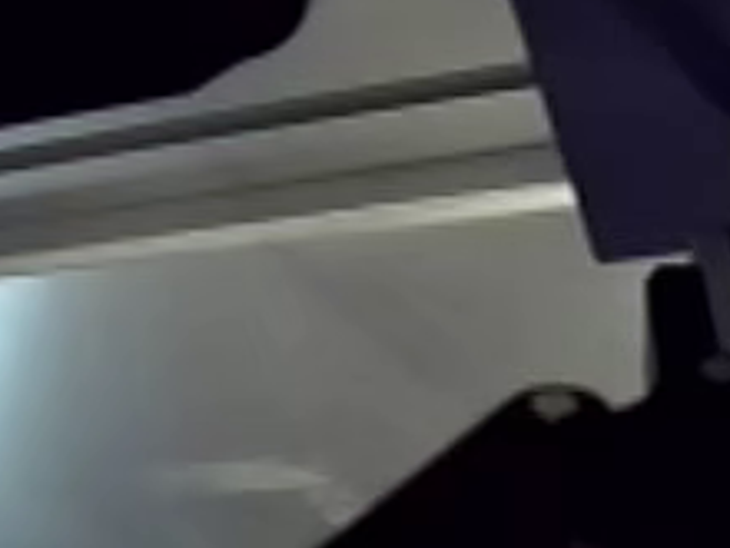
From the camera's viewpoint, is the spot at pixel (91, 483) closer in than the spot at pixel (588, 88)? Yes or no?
no

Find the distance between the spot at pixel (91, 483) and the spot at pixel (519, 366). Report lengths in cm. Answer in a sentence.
As the crow flies, the spot at pixel (91, 483) to the spot at pixel (519, 366) is 18.3 cm.

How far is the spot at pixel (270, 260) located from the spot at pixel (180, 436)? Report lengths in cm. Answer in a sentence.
Going straight from the spot at pixel (270, 260) to the spot at pixel (180, 436) covers 10.6 cm.

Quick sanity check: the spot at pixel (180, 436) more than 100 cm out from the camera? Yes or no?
no

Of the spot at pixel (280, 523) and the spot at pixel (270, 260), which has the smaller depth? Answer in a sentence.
The spot at pixel (280, 523) and the spot at pixel (270, 260) differ in depth, and the closer of them is the spot at pixel (270, 260).

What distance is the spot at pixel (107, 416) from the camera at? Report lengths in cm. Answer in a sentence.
From where the picture was taken, the spot at pixel (107, 416) is about 42.8 cm away.

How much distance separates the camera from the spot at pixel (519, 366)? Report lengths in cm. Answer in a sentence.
Along the camera's viewing axis, the spot at pixel (519, 366) is 37.6 cm out.

